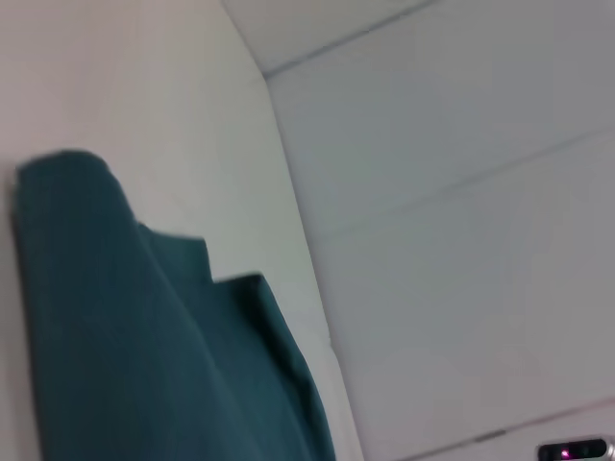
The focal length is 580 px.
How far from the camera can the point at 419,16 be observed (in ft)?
3.718

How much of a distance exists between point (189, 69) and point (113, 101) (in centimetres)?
25.9

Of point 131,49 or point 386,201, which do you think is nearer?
point 131,49

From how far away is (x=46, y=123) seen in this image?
13.91 inches

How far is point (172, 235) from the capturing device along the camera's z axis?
46.5 centimetres

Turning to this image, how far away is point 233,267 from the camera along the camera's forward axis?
59.0cm

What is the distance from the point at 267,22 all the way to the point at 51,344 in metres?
0.926

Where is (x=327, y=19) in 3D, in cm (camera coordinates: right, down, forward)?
(4.9, -40.6, 111.2)

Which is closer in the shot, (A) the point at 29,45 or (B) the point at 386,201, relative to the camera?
(A) the point at 29,45

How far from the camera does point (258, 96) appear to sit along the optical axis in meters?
1.080

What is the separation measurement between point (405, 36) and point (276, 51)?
9.90 inches

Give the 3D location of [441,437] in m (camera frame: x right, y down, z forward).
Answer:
(0.196, 0.284, 0.823)

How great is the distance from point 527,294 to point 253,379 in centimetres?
52.0

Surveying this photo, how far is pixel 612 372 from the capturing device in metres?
0.784

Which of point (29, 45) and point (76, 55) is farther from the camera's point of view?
point (76, 55)

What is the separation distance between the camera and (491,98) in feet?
3.331

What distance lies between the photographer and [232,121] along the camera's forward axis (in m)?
0.808

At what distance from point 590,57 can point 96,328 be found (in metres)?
0.969

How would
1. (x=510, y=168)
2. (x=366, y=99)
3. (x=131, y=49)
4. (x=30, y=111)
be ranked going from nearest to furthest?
(x=30, y=111), (x=131, y=49), (x=510, y=168), (x=366, y=99)

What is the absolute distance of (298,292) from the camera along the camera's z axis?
0.829m

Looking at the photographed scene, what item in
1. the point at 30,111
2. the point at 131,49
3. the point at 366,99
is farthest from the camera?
the point at 366,99

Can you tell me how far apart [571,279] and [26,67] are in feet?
2.498

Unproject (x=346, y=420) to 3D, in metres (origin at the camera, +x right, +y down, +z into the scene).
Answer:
(0.064, 0.262, 0.827)
